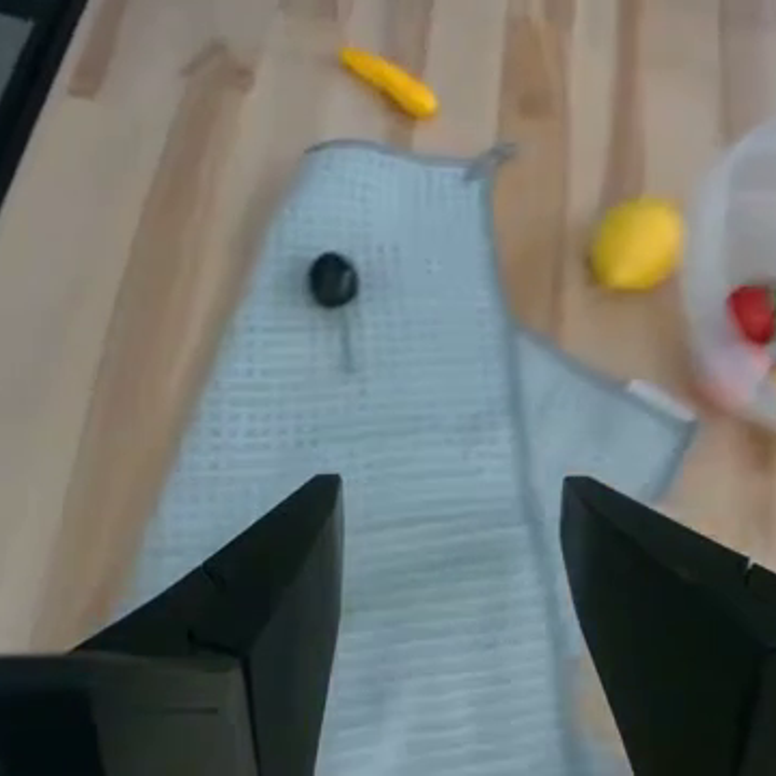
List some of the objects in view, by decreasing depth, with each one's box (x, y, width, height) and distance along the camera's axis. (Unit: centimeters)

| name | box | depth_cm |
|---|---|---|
| yellow banana | [341, 47, 97, 72] | 37.2 |
| yellow lemon | [591, 198, 92, 93] | 32.8 |
| light blue towel | [123, 142, 571, 634] | 32.1 |

